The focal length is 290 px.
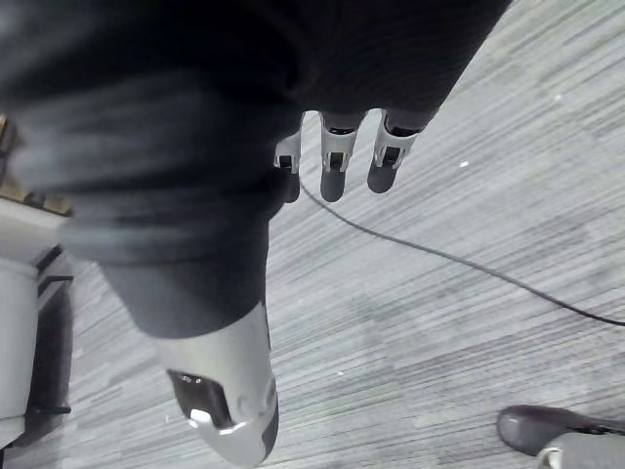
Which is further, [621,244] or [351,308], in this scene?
[351,308]

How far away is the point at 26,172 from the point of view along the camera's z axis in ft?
0.157

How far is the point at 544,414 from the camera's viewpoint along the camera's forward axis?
424mm

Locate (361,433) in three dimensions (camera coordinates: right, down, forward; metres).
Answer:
(0.112, 0.362, 0.564)

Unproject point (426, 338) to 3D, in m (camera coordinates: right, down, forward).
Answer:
(0.229, 0.175, 0.549)

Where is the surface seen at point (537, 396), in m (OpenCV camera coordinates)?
(0.358, 0.232, 0.445)

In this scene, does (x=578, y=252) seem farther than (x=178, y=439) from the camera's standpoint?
No

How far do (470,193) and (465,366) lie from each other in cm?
32.1

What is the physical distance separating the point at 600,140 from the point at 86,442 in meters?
1.750

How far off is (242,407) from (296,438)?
0.680 m

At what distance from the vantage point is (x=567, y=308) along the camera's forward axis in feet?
1.492

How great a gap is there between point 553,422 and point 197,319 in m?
0.568

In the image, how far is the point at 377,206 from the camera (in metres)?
0.680

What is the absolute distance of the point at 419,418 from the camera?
52.1 cm

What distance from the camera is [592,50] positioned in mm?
533

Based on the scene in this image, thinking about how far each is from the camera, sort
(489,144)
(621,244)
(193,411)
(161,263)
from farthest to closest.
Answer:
(489,144) → (621,244) → (193,411) → (161,263)

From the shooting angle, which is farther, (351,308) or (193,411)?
(351,308)

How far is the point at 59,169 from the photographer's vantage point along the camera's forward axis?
0.152ft

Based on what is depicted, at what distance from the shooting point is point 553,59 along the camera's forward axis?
565 mm

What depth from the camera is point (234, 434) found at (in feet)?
0.243

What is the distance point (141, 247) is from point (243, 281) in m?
0.019

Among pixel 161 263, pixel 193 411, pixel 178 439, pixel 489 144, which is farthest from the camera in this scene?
pixel 178 439

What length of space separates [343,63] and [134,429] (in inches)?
48.95
